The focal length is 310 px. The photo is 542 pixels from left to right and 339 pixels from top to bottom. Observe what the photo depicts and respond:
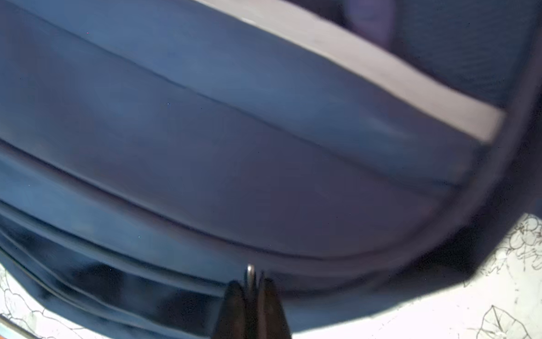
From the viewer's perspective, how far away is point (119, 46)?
0.082 m

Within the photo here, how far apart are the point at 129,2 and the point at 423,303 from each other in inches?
8.86

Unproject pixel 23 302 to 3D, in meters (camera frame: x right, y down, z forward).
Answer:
(-0.193, 0.095, 0.242)

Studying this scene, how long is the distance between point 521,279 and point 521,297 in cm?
1.0

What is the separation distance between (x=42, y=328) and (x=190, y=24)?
0.271 metres

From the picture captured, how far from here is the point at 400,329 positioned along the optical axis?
0.220 metres

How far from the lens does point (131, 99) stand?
0.280 feet

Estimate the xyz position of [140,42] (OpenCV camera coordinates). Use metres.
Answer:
(-0.037, -0.034, 0.082)

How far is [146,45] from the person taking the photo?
8.2cm

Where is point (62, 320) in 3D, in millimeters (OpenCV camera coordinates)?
(-159, 106, 241)

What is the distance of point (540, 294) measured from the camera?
0.683ft

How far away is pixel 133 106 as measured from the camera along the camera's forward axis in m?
0.086

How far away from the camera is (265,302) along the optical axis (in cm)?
8.6

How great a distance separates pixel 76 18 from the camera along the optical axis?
0.081 m

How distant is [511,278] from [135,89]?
0.234m

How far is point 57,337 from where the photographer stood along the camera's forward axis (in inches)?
9.64

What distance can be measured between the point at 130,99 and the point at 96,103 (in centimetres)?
1.0

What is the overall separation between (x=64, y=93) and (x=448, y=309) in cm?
23.5
